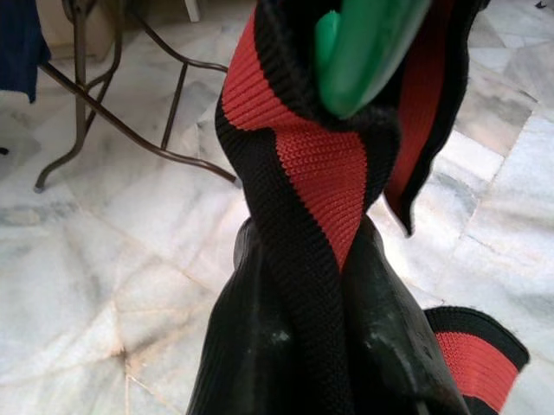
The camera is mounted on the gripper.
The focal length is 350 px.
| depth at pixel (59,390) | 71 centimetres |
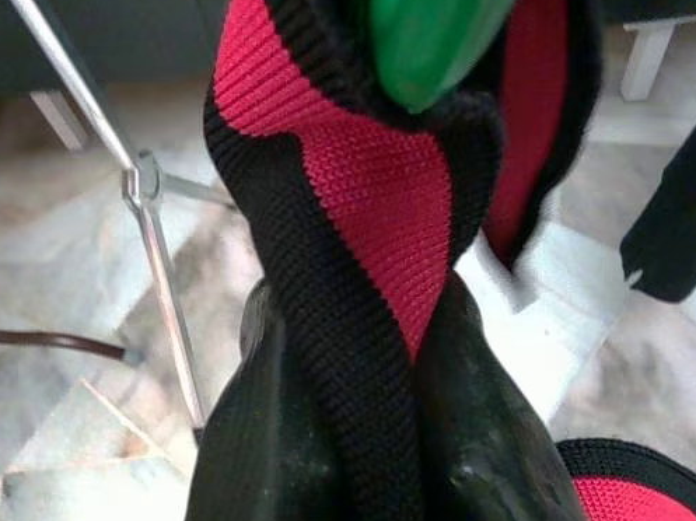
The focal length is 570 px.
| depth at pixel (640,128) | 101 centimetres |
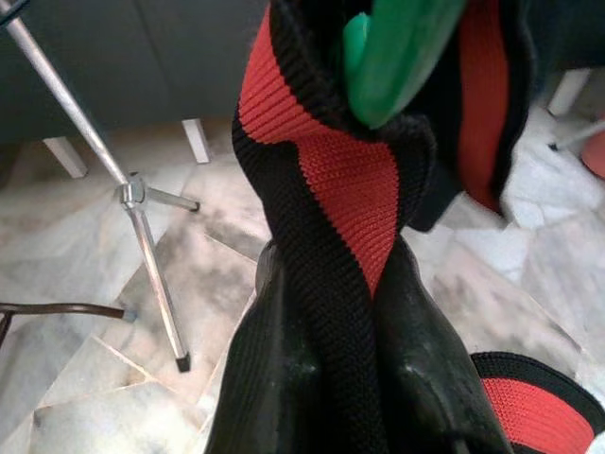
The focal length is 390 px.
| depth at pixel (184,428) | 71 centimetres |
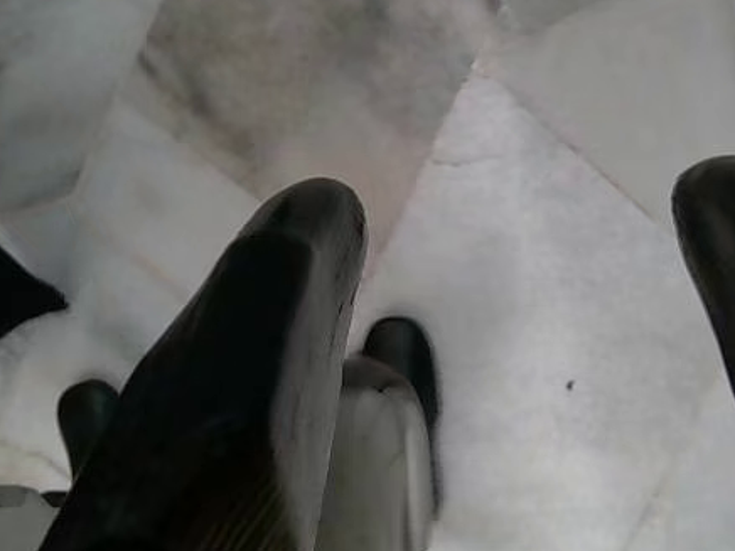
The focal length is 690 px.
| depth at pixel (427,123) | 61 centimetres |
